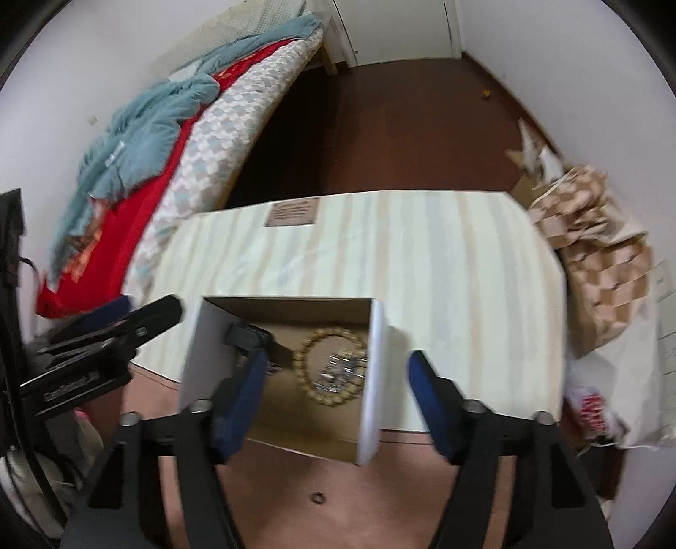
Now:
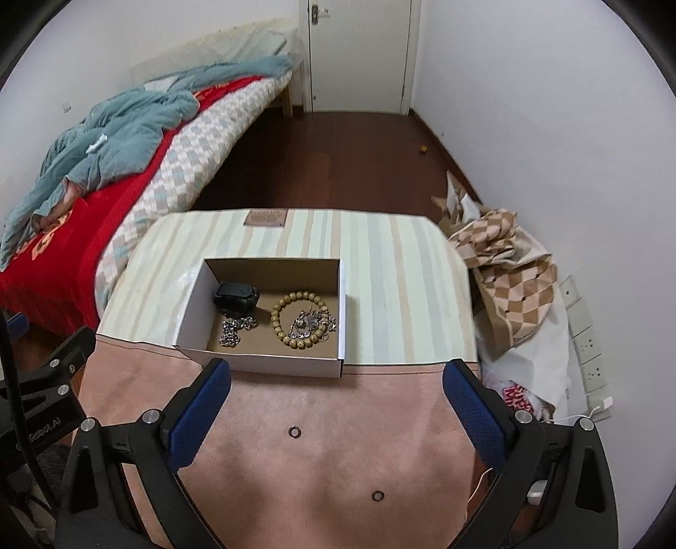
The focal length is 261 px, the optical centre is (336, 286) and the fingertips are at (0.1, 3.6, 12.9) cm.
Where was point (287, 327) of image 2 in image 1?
[316, 375]
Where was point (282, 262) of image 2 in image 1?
[300, 301]
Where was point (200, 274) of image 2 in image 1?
[202, 318]
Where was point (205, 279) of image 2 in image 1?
[209, 320]
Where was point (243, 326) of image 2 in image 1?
[263, 371]
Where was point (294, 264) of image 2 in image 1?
[316, 302]
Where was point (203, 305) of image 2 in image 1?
[213, 346]
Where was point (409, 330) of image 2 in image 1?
[478, 381]
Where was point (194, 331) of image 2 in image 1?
[203, 377]
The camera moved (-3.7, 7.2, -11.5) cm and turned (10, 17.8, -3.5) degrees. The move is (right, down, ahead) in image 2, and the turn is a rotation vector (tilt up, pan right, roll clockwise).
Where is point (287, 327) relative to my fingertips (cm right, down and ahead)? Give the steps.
Match in image 1: (316, 375)
Lens distortion: small
With the camera's turn undone = (316, 375) rotated by (-10, -17.8, 3.5) degrees = (216, 436)
Disparity in y = 436 - 327 = 109 px
Pixels from centre = 436 - 286 = 150 px
Depth = (focal length * move down - pixels from centre * move ahead) / disparity = (261 * 7.2 - 150 * (-11.5)) / 109 = (1879.2 - (-1725)) / 109 = 3604.2 / 109 = 33.1 cm
Right of the camera = (x - centre x) * depth / focal length = (287 - 336) * 33.1 / 261 = -6.2 cm
Down from the camera = (y - centre y) * depth / focal length = (327 - 286) * 33.1 / 261 = 5.2 cm
From the fingertips = (right, down, depth) - fingertips = (-6.2, 5.2, 33.1) - (0.1, 3.6, 12.9) = (-6.3, 1.6, 20.2) cm
Between the fingers? no
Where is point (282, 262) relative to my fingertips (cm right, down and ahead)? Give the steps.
Match in image 1: (300, 301)
Lens distortion: small
With the camera's turn undone = (300, 301) rotated by (-10, -17.8, 3.5) degrees = (206, 347)
Disparity in y = 347 - 262 = 85 px
Pixels from centre = 347 - 286 = 61 px
Depth = (focal length * move down - pixels from centre * move ahead) / disparity = (261 * 7.2 - 61 * (-11.5)) / 85 = (1879.2 - (-701.5)) / 85 = 2580.7 / 85 = 30.4 cm
Right of the camera ~ -6.4 cm
Down from the camera ~ -2.9 cm
From the fingertips = (right, down, depth) - fingertips = (-6.4, -2.9, 30.4) - (0.1, 3.6, 12.9) = (-6.5, -6.5, 17.5) cm
Between the fingers? no
